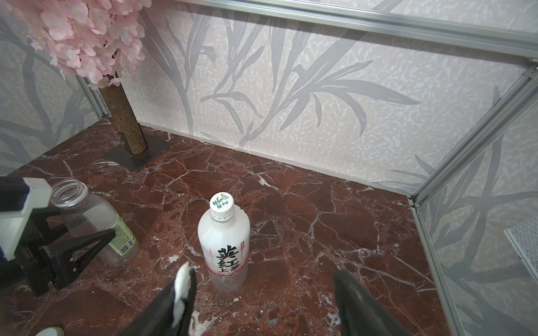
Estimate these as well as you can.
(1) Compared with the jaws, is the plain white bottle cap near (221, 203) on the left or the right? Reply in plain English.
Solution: Left, that's it.
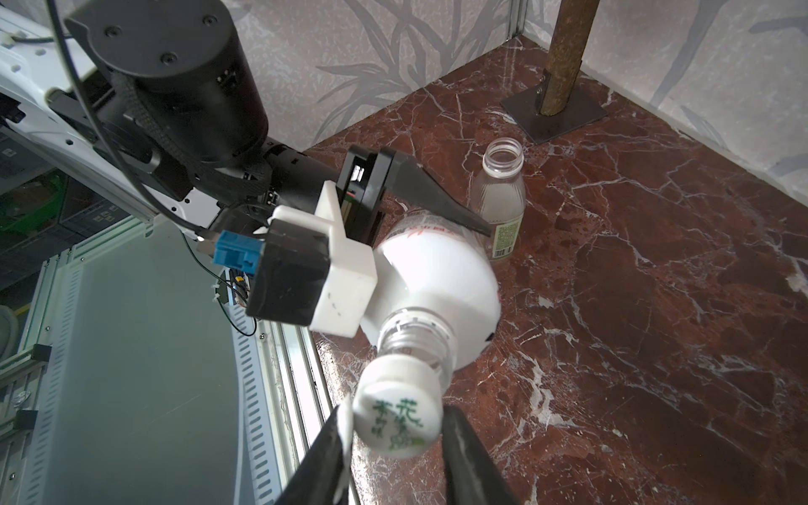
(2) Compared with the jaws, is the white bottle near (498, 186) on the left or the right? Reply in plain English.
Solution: Right, that's it.
